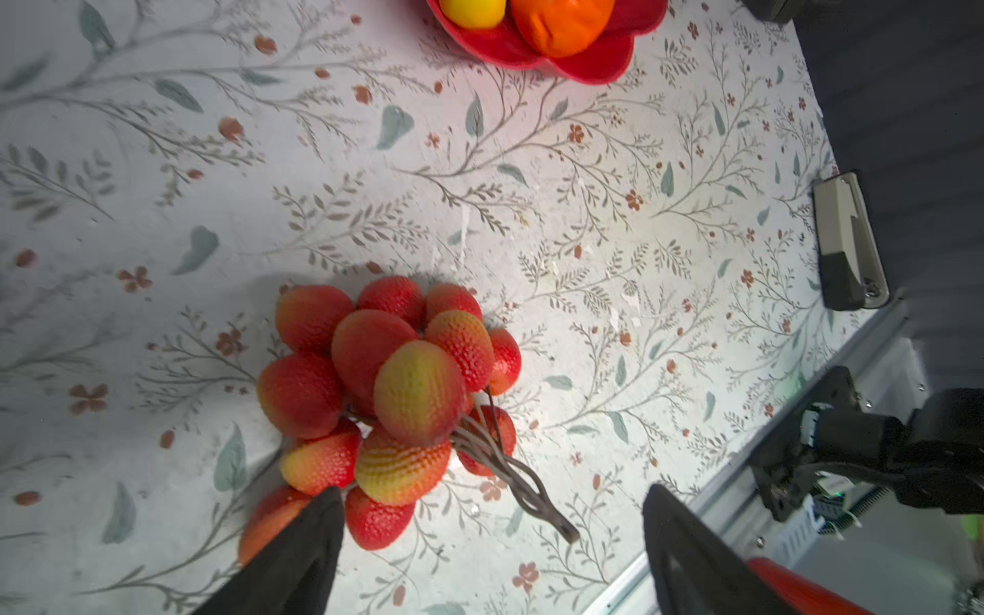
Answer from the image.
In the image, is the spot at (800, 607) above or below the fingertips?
below

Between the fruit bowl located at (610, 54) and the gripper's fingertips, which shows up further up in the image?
the fruit bowl located at (610, 54)

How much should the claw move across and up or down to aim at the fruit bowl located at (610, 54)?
right: 0.091m / up: 0.129m

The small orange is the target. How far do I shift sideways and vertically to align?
right: 0.051m / up: 0.141m

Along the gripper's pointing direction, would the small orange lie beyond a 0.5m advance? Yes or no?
no

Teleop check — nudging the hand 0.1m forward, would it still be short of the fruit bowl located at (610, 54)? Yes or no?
yes

